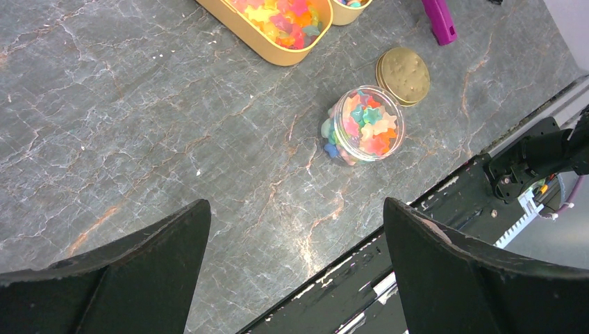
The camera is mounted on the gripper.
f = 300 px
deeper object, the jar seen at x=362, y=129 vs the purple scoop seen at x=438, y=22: purple scoop
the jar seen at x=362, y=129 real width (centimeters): 9.6
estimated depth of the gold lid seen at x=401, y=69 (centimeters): 41.5
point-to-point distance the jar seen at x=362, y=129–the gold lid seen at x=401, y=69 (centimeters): 14.5
